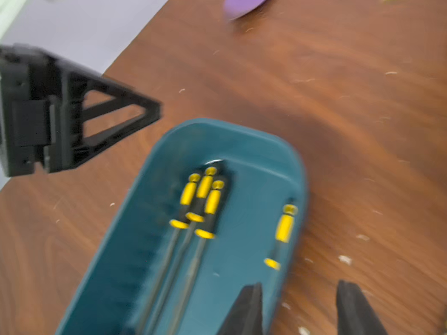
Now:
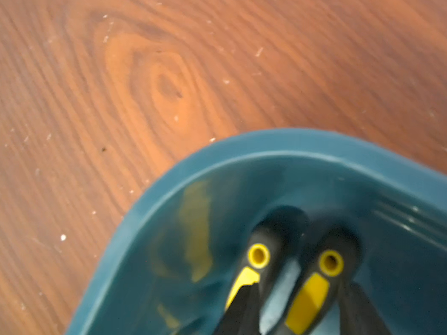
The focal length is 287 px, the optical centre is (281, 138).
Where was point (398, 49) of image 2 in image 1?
[240, 110]
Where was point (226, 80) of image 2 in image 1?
hidden
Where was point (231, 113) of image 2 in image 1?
hidden
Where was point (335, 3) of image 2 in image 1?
[221, 98]
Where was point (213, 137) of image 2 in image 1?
hidden
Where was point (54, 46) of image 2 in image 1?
hidden
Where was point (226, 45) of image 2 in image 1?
[182, 118]
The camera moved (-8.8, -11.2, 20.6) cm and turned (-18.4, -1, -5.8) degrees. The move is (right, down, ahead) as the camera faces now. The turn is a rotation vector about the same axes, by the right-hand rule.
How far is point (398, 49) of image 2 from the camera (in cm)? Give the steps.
In image 1: (240, 110)
Lens distortion: small, but non-square pixels can throw off triangulation
Estimated depth ≈ 12.8 cm
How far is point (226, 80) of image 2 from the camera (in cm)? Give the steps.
In image 1: hidden, so can't triangulate
Estimated depth ≈ 14.8 cm
